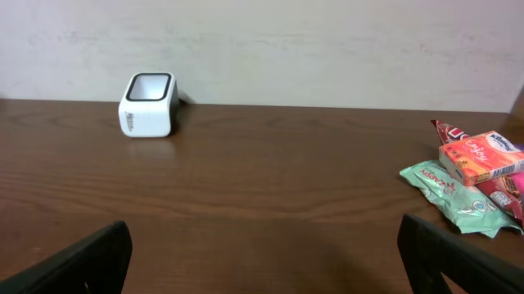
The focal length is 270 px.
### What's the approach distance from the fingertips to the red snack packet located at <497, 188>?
Around 19.0cm forward.

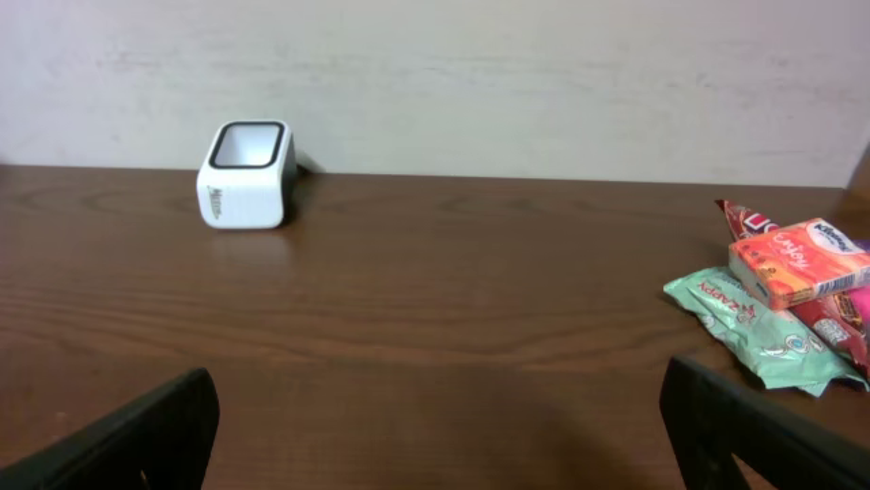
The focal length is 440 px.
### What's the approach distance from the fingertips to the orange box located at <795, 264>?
Around 21.4cm forward.

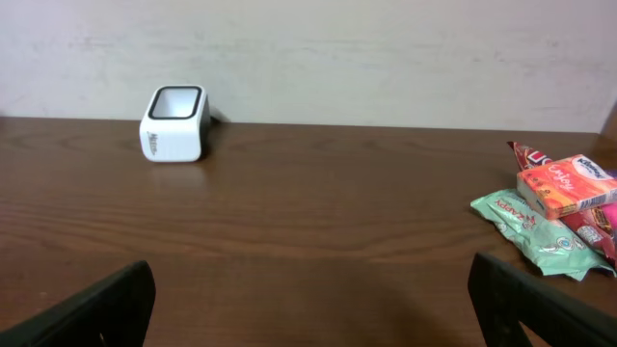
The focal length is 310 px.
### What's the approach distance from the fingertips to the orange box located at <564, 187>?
Around 21.4cm forward.

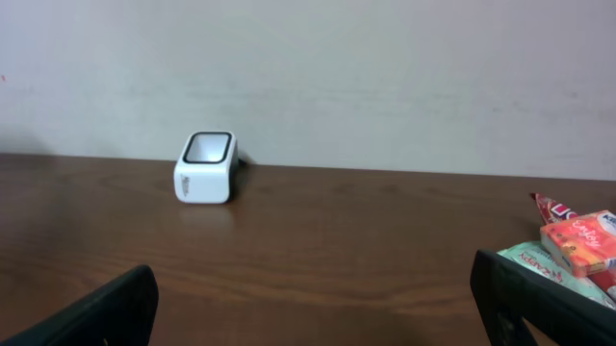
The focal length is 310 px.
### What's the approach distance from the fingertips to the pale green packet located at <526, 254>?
Around 21.4cm forward.

